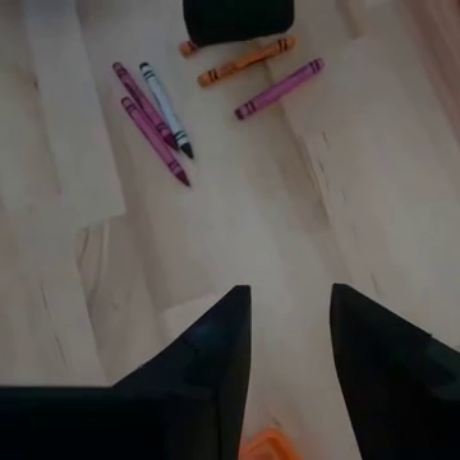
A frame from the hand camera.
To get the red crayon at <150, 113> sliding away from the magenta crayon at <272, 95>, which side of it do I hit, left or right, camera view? Right.
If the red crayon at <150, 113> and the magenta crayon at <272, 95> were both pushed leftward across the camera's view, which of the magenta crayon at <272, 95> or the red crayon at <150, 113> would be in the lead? The red crayon.
